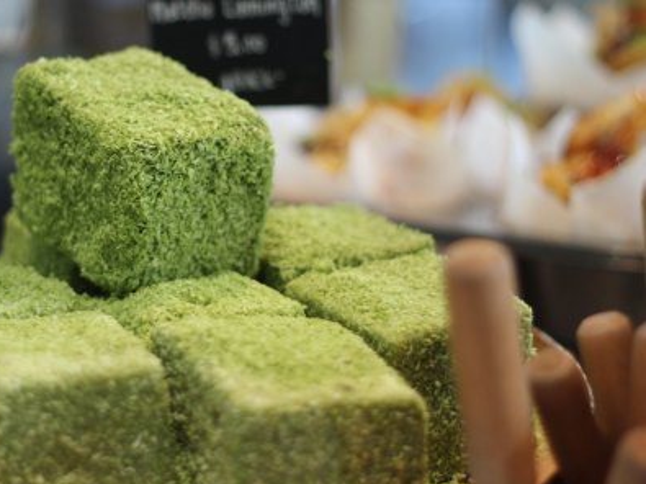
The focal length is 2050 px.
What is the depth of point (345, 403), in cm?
45.7
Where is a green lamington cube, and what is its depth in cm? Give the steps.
Position in the image: (139, 169)
Endpoints: (15, 107), (260, 231)
Size in the image = √((260 − 15)² + (231 − 107)²) = 275 px
Actual size ≈ 7.2 cm
Distance = focal length × actual size ÷ size in the image = 2050 × 7.2 ÷ 275 = 53.7 cm
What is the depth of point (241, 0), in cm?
65.3
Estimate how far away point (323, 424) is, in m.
0.456
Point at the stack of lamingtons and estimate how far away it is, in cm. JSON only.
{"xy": [125, 350], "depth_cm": 48.0}
